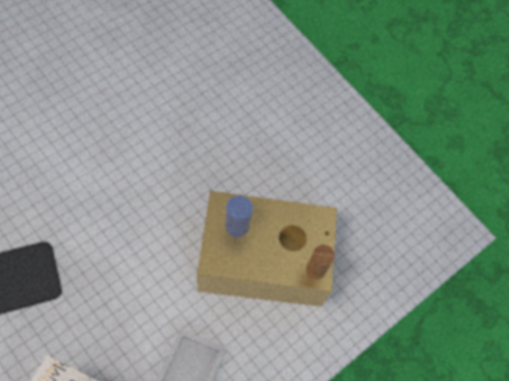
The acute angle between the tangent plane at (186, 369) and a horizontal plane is 0 deg.
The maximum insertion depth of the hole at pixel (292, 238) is 38mm.
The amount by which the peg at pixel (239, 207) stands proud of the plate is 52mm.
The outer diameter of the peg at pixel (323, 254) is 24mm.
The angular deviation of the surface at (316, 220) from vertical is 90 deg.
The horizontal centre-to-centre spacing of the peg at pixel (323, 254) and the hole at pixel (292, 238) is 47mm.
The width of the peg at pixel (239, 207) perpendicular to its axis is 29mm.
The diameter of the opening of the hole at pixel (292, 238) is 34mm.
